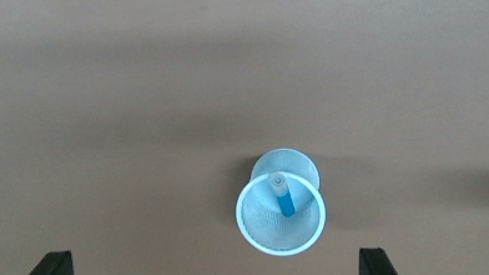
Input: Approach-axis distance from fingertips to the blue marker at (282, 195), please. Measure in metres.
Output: The blue marker at (282, 195) is 0.390 metres ahead.
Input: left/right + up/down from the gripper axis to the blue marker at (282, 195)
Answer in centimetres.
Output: Move 5.4 centimetres to the right and 12.0 centimetres down.
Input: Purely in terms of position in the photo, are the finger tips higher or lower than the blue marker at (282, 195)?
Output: The finger tips are lower in the photo.
